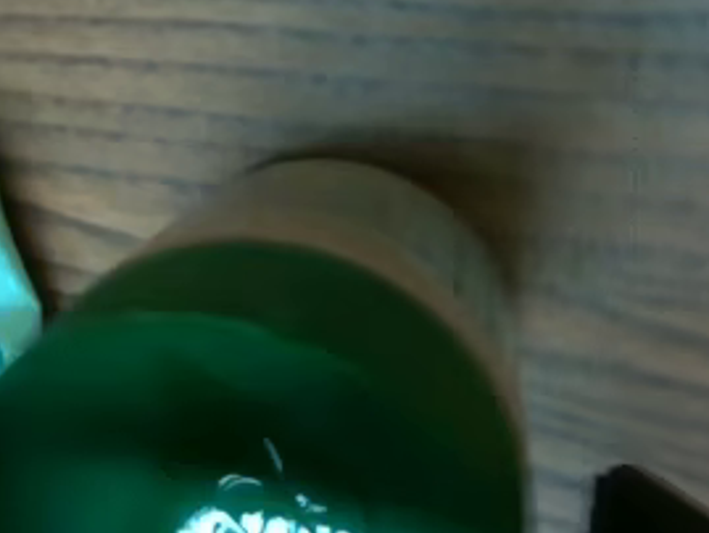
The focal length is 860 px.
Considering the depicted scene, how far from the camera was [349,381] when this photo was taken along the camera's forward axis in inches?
3.29

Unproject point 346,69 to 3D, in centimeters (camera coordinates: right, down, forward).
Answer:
(-0.2, -3.6, 15.4)

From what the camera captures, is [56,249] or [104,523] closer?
[104,523]

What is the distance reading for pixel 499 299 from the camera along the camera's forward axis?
0.513ft

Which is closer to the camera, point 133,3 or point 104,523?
point 104,523

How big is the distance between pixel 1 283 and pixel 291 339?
0.325 feet

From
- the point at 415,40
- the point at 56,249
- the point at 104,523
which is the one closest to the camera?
the point at 104,523

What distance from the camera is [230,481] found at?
8.1 cm

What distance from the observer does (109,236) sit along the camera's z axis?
0.171 m

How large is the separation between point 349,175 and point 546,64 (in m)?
0.039

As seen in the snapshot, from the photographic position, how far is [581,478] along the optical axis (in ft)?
0.554

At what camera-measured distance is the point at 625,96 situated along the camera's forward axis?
5.80 inches

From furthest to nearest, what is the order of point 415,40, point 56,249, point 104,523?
point 56,249, point 415,40, point 104,523

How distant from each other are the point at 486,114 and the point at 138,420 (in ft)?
0.304

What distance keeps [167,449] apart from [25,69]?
0.112m

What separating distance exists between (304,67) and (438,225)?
39mm

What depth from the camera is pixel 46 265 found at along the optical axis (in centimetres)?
17.6

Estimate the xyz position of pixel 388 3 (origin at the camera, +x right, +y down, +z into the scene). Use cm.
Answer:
(0.6, -4.6, 14.9)

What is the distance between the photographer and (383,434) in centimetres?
8.4

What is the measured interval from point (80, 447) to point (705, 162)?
0.113 metres

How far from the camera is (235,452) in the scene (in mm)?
81

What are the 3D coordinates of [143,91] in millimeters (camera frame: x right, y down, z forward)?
(-41, -34, 161)

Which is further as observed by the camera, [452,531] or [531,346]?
[531,346]
